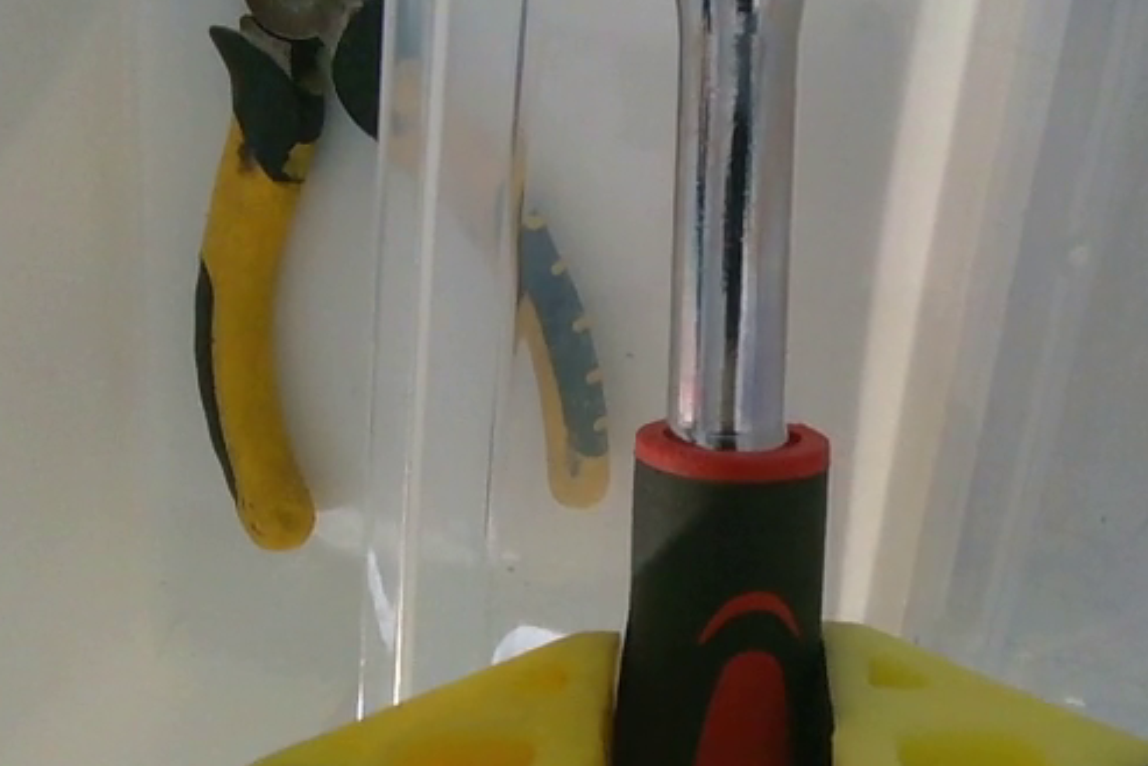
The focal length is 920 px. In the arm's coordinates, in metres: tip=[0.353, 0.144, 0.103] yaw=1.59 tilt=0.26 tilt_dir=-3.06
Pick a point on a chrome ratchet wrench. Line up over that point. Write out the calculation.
Chrome ratchet wrench: pixel (734, 238)
Going straight down, the gripper lands at: (714, 678)
Gap right in the picture ≈ 0.003 m
Gap up in the picture ≈ 0.045 m
Picture right, in the arm's axes = (cos(yaw), sin(yaw)) = (cos(1.59), sin(1.59)) = (-0.019, 1.000)
Picture up, in the arm's axes = (-sin(yaw), cos(yaw)) = (-1.000, -0.019)
Move = gap right * picture right + gap up * picture up = 0.003 * (-0.019, 1.000) + 0.045 * (-1.000, -0.019) = (-0.045, 0.002) m
Target = tip + move = (0.353, 0.144) + (-0.045, 0.002) = (0.308, 0.146) m
Length of the move = sqrt((-0.045)^2 + 0.002^2) = 0.045 m
Already lined up (within 0.02 m)? 0.045 >= 0.02, so no
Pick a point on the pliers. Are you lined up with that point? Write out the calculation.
Pliers: pixel (257, 238)
Going straight down, the gripper lands at: (714, 678)
Gap right in the picture ≈ -0.082 m
Gap up in the picture ≈ 0.038 m
Picture right, in the arm's axes = (cos(yaw), sin(yaw)) = (cos(1.59), sin(1.59)) = (-0.019, 1.000)
Picture up, in the arm's axes = (-sin(yaw), cos(yaw)) = (-1.000, -0.019)
Move = gap right * picture right + gap up * picture up = -0.082 * (-0.019, 1.000) + 0.038 * (-1.000, -0.019) = (-0.036, -0.083) m
Target = tip + move = (0.353, 0.144) + (-0.036, -0.083) = (0.317, 0.061) m
Length of the move = sqrt((-0.036)^2 + (-0.083)^2) = 0.090 m
Lined up (within 0.02 m)? 0.090 >= 0.02, so no
